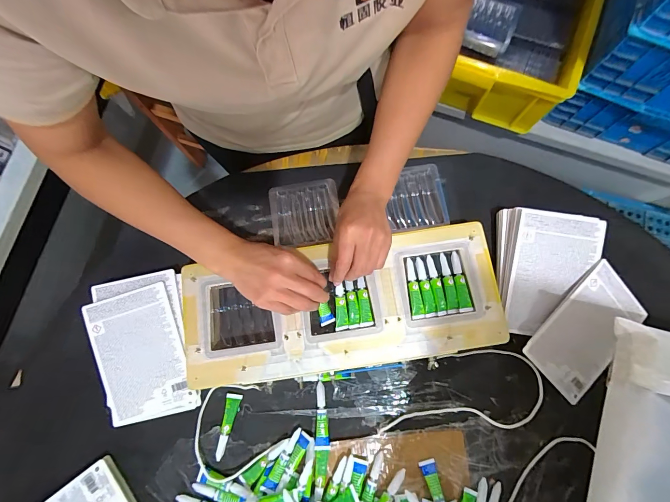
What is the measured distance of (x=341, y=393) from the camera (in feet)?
1.50

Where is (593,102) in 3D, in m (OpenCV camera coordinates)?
(0.500, -0.287, 0.635)

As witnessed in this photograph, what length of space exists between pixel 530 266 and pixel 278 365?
363 mm

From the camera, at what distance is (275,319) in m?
0.45

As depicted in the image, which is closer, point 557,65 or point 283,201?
point 283,201

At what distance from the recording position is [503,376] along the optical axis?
1.481 feet

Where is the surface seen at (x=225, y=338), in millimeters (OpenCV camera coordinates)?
(-149, 120, 449)

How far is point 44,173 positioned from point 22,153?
0.04 m

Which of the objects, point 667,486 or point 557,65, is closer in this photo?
point 667,486

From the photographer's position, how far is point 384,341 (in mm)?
436

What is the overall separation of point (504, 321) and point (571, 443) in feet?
0.59

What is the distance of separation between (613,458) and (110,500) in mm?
579

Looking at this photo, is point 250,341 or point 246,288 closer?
point 246,288

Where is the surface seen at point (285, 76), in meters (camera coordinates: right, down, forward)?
(-0.045, -0.159, 0.300)

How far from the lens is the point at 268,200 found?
0.52m

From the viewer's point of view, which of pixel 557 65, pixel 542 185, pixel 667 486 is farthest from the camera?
pixel 557 65

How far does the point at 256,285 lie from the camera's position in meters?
0.38

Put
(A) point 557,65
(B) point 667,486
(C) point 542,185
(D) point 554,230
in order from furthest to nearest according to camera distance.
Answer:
(A) point 557,65 → (C) point 542,185 → (D) point 554,230 → (B) point 667,486

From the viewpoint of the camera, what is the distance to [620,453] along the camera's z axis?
0.31 m

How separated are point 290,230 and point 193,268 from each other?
0.484 feet

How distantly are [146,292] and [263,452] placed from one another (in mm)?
269

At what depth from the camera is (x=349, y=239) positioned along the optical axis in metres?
0.38

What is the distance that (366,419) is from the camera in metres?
0.45
